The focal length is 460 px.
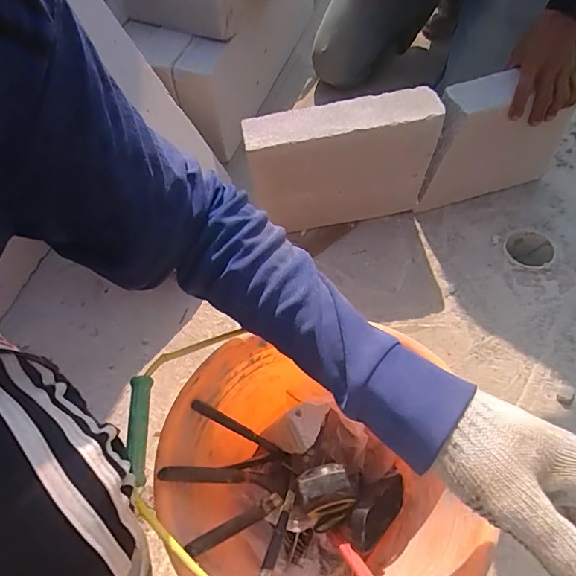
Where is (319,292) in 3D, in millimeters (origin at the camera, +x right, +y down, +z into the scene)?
(23, 4, 339)

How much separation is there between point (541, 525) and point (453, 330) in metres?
0.47

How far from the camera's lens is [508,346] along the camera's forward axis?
680 mm

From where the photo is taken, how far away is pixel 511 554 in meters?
0.54

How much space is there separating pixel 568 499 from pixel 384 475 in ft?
0.92

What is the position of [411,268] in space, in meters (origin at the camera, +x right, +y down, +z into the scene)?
(0.207, -0.033, 0.765)

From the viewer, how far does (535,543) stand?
250mm

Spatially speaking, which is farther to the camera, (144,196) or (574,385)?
(574,385)

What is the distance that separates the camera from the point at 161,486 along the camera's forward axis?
401mm

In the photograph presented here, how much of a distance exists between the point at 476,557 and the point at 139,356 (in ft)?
1.70

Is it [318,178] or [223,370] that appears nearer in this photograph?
[223,370]

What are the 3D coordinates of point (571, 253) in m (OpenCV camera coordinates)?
(0.462, -0.056, 0.747)

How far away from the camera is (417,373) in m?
0.29

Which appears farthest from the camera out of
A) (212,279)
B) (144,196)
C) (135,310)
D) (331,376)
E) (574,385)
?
(135,310)

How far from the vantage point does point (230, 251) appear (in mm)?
357

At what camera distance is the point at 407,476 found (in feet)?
1.85

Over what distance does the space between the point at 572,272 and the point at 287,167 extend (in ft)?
1.56

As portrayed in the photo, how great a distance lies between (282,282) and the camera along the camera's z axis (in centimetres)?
34.6

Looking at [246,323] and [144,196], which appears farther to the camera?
[246,323]

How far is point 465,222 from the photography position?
31.14 inches

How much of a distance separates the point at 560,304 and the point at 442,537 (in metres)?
0.43

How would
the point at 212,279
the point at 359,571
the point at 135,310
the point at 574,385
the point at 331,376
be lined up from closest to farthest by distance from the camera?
1. the point at 331,376
2. the point at 212,279
3. the point at 359,571
4. the point at 574,385
5. the point at 135,310

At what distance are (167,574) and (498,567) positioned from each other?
38.9 cm
